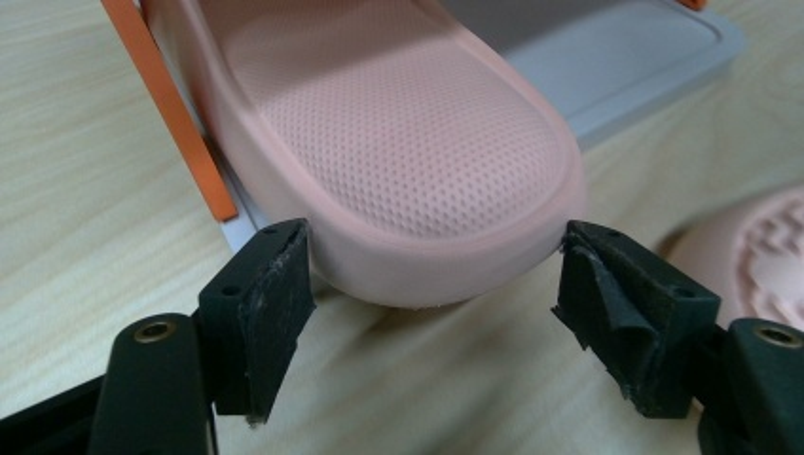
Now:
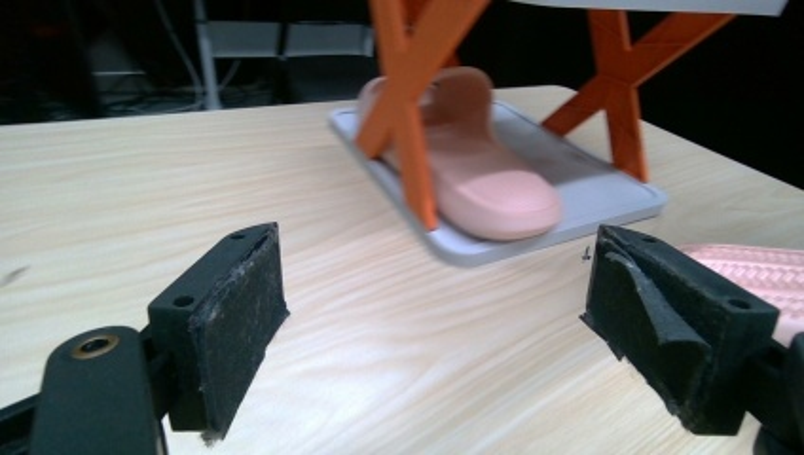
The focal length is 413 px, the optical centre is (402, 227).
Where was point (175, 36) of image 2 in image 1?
out of view
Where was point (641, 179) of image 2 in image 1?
[694, 4]
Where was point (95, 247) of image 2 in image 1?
out of view
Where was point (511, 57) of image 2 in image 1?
out of view
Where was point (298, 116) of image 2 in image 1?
out of view
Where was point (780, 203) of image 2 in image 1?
out of view
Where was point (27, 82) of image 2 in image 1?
out of view
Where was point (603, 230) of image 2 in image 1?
on the gripper
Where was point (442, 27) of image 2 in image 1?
out of view
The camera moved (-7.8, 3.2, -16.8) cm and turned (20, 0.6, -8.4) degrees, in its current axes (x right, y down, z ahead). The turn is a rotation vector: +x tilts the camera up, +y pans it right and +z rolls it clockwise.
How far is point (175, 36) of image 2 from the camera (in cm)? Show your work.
Match in image 1: out of view, so can't triangulate
Estimated depth ≈ 185.2 cm
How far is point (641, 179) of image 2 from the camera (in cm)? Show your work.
Match in image 1: (694, 4)
Lens distortion: small
Without the rotation = (694, 4) rotated by (-20, -0.6, 8.4) degrees = (677, 205)
Shift in x = 677 - 641 = 36 px
Pixels from centre = 677 - 402 = 275 px
Depth = (focal length · move right - pixels from centre · move ahead) / shift = (413 · (-7.8) - 275 · (-16.8)) / 36 = (-3221.4 - (-4620)) / 36 = 1398.6 / 36 = 38.8 cm
